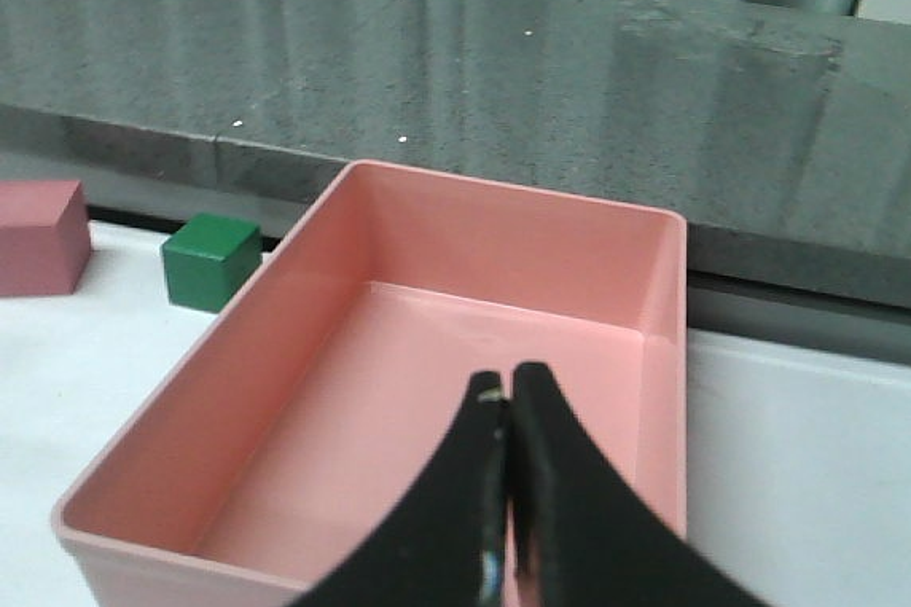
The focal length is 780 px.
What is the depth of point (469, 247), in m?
0.570
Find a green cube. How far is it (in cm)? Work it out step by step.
Location: (214, 254)
Opposite edges: (201, 310), (217, 215)
Size in pixels = sqrt((217 - 201)^2 + (310 - 215)^2) = 96 px
Actual size: about 6.9 cm
Depth = focal length * actual size / size in pixels = 780 * 6.9 / 96 = 56.1 cm
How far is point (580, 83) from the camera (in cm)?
76.3
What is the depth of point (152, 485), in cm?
35.4
